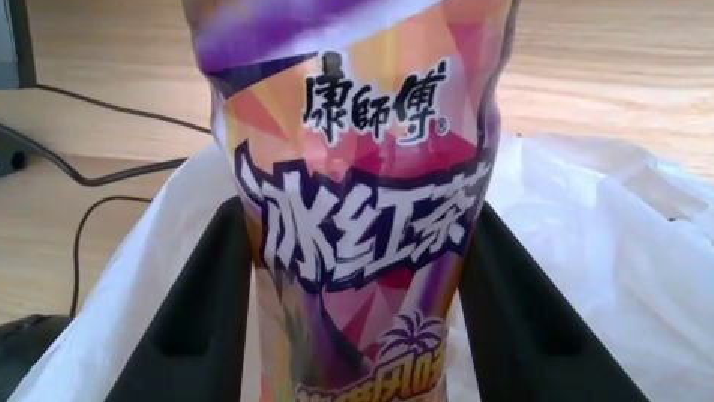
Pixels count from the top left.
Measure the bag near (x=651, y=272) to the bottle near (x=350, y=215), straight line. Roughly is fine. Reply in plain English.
Going straight from the bag near (x=651, y=272) to the bottle near (x=350, y=215) covers 176 mm.

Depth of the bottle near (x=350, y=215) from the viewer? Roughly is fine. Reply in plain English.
The bottle near (x=350, y=215) is at a depth of 83 mm.

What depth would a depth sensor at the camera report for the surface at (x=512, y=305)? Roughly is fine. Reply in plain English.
Measured from the camera, the surface at (x=512, y=305) is 92 mm away.

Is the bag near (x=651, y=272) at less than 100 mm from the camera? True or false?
false

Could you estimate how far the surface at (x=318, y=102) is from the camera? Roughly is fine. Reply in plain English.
The z-distance from the camera to the surface at (x=318, y=102) is 76 mm.

